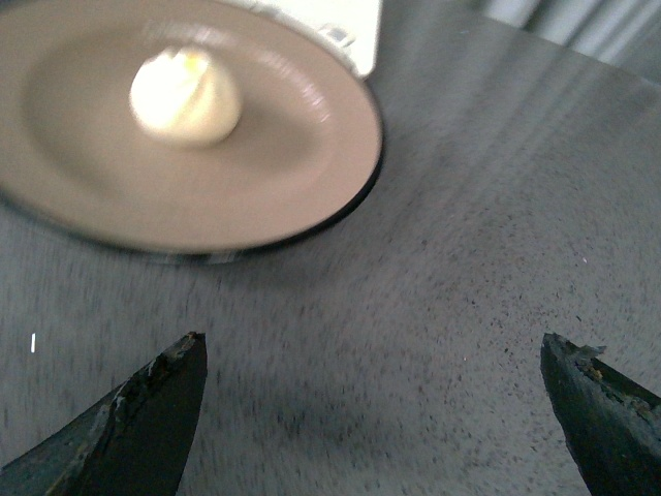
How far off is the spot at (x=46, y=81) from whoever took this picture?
24.4 cm
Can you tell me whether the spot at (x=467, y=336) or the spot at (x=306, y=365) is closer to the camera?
The spot at (x=306, y=365)
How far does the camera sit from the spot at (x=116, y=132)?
25.5 cm
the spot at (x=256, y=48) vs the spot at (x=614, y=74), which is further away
The spot at (x=614, y=74)
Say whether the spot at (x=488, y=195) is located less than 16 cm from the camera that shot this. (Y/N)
N
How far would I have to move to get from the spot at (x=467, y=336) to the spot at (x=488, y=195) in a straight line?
14.5 cm
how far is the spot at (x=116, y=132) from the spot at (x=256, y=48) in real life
11.7 cm
